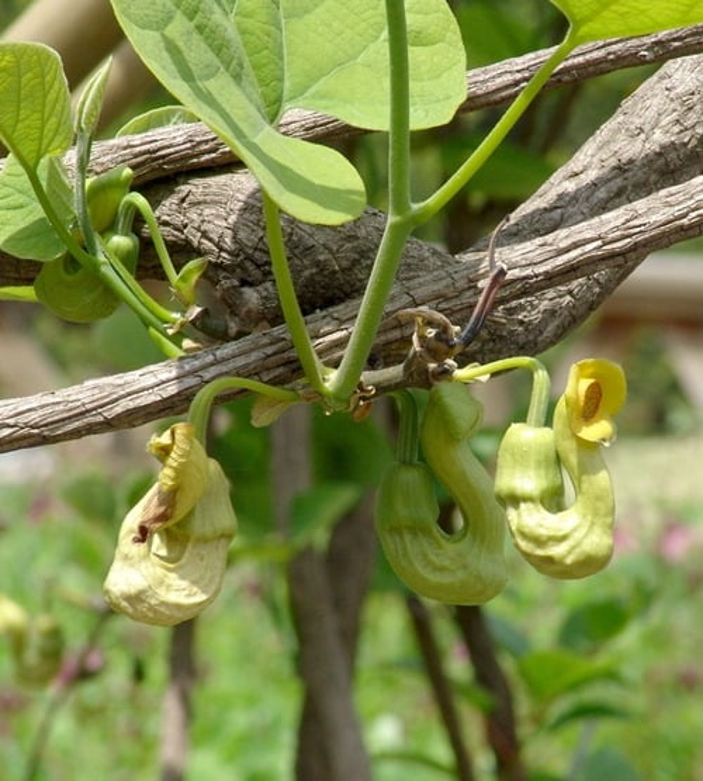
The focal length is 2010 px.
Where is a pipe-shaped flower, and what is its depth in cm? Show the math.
Pixel: (543, 476)
Edges: (549, 574), (588, 360)
Span in pixels = sqrt((588 - 549)^2 + (574 - 360)^2) = 218 px
Real span ≈ 3.7 cm
Distance from the camera = focal length * real span / span in pixels = 2010 * 3.7 / 218 = 34.1 cm
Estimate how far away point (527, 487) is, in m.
0.340
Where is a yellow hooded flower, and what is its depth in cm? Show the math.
Pixel: (173, 536)
Edges: (151, 622), (191, 425)
Span in pixels = sqrt((191 - 151)^2 + (622 - 425)^2) = 201 px
Real span ≈ 3.3 cm
Distance from the camera = focal length * real span / span in pixels = 2010 * 3.3 / 201 = 33.0 cm
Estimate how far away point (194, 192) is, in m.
0.396
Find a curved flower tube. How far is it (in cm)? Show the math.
Pixel: (419, 510)
Edges: (442, 383), (447, 602)
Span in pixels = sqrt((447 - 442)^2 + (602 - 383)^2) = 219 px
Real span ≈ 3.8 cm
Distance from the camera = focal length * real span / span in pixels = 2010 * 3.8 / 219 = 34.9 cm
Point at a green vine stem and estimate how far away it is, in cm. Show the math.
Pixel: (423, 208)
Edges: (347, 397), (567, 37)
Span in pixels = sqrt((567 - 347)^2 + (397 - 37)^2) = 422 px
Real span ≈ 6.8 cm
Distance from the camera = focal length * real span / span in pixels = 2010 * 6.8 / 422 = 32.4 cm
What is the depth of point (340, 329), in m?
0.353
